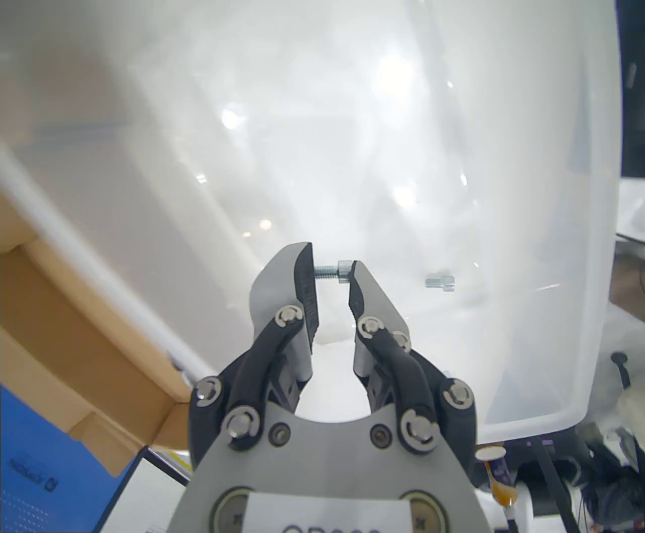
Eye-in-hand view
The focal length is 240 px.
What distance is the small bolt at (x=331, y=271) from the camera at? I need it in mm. 130 mm.
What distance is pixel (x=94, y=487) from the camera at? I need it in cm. 139.0 cm.
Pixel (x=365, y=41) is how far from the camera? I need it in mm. 119 mm.
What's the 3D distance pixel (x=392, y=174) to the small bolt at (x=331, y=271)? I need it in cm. 7.7 cm.
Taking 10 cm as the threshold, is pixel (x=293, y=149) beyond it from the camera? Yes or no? Yes.
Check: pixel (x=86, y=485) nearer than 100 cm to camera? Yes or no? No.
